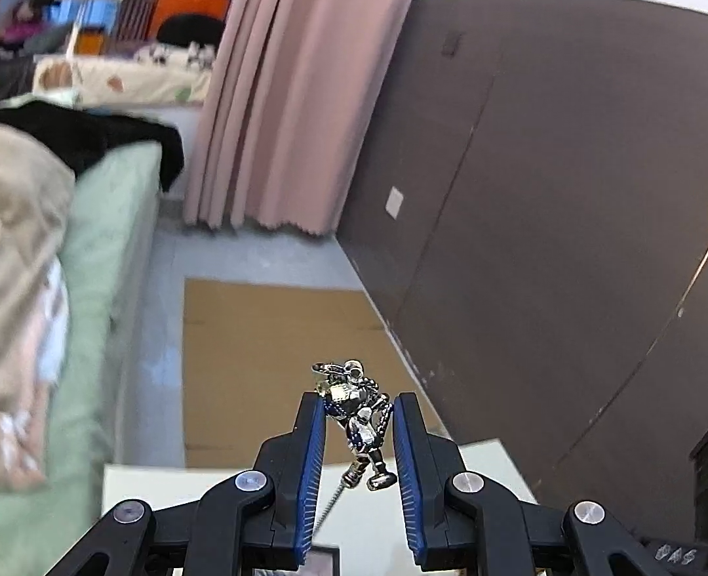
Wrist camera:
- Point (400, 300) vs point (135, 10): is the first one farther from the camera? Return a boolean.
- False
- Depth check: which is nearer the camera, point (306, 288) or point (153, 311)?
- Point (153, 311)
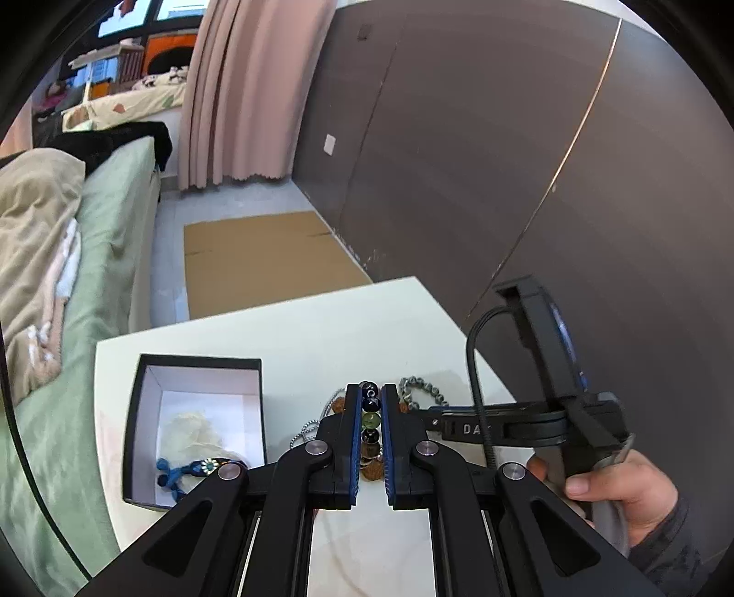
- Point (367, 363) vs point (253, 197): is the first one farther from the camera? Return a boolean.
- False
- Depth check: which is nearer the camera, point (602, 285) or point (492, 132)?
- Point (602, 285)
